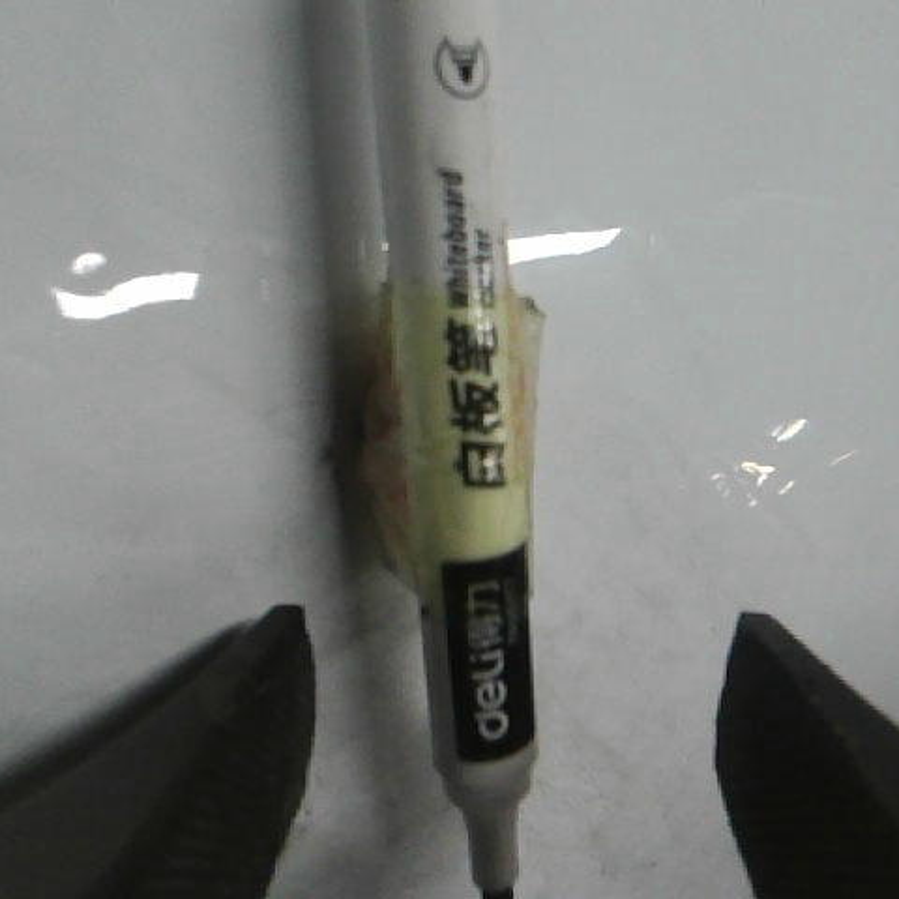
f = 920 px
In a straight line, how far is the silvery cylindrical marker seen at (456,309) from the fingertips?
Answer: ~4.8 cm
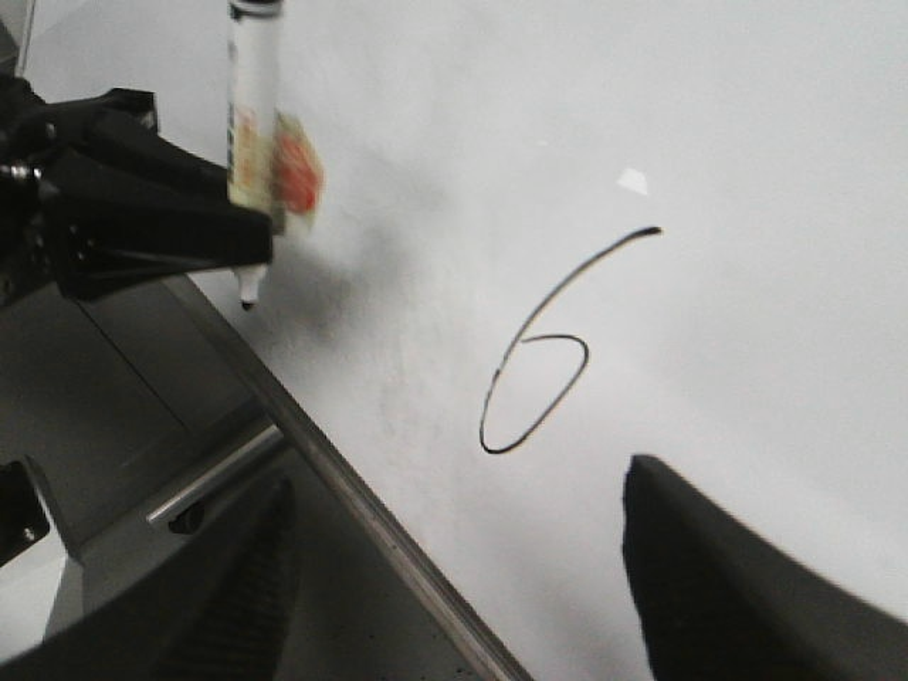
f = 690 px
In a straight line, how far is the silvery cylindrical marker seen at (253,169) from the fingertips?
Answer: ~17.4 cm
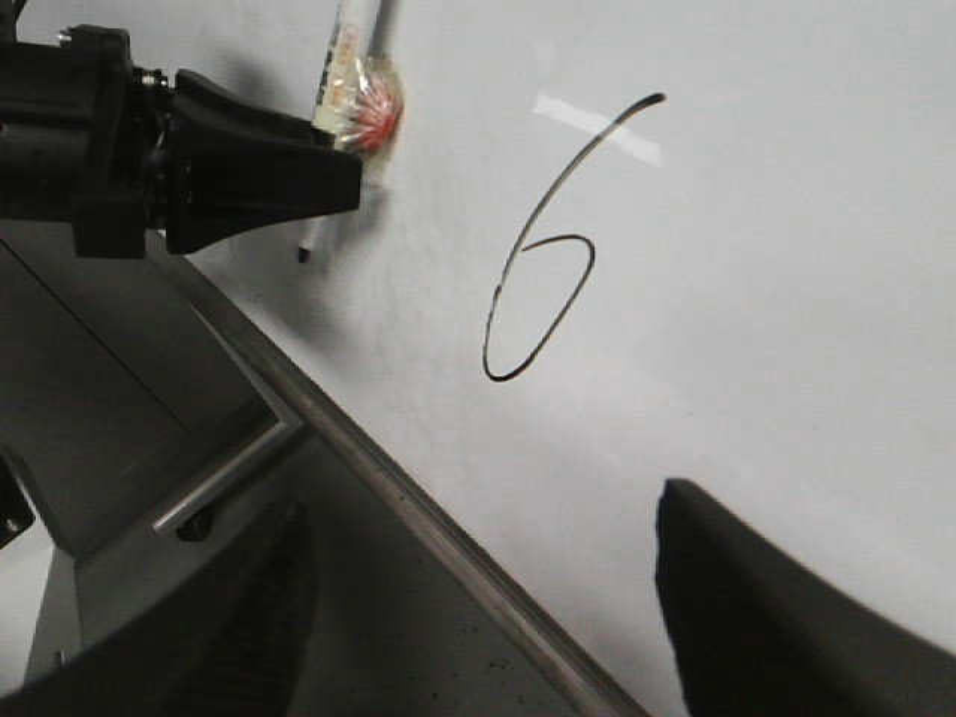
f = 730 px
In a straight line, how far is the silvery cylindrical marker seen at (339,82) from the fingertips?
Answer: ~23.1 cm
